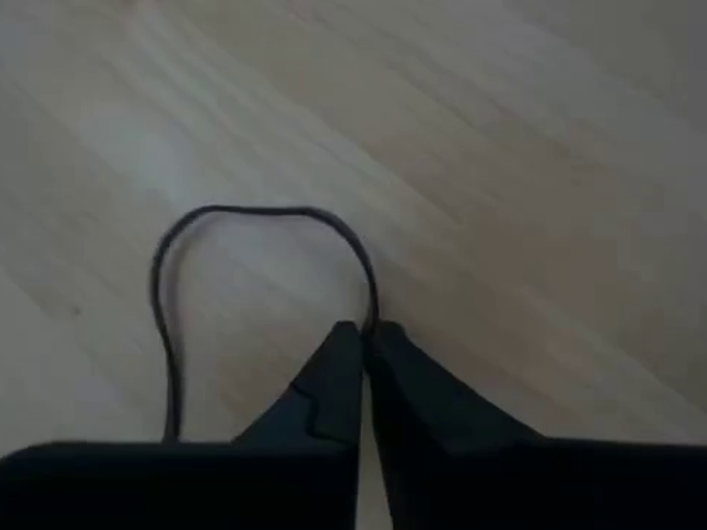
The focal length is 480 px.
Estimate how far from the lens the surface at (338, 156) is.
[A] 4.1 in
[B] 12.6 in
[C] 7.2 in
[D] 2.3 in
A
Give me the depth of the surface at (510, 336).
[A] 1.8 in
[B] 3.9 in
[C] 8.4 in
B
Need to know if the surface at (242, 236) is further from the camera than the surface at (77, 476).
[A] No
[B] Yes
B
Depth to the surface at (131, 265), please.
[A] 8.6 in
[B] 2.3 in
[C] 4.4 in
[D] 16.8 in
C
In this picture, how far from the camera is the surface at (317, 304)?
[A] 6.2 in
[B] 4.1 in
B
Length of the straight line joining the surface at (681, 298) and the surface at (77, 476)?
[A] 2.9 in
[B] 5.7 in
[C] 4.1 in
[D] 8.1 in
C
